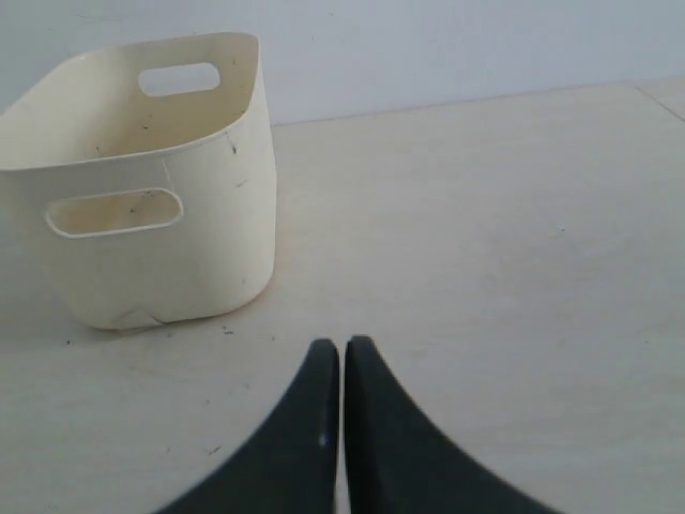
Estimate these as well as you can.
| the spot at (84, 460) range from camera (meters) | 0.30 |
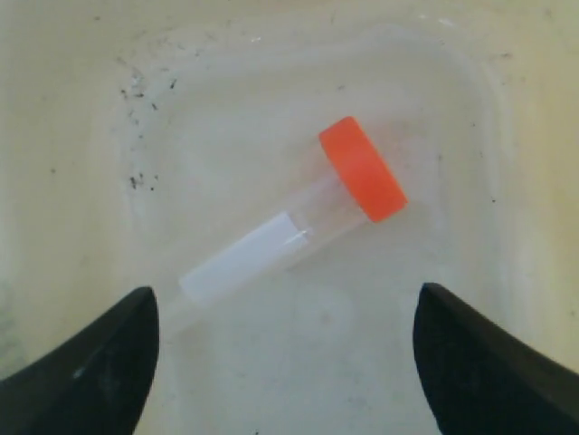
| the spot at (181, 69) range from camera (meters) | 0.16 |
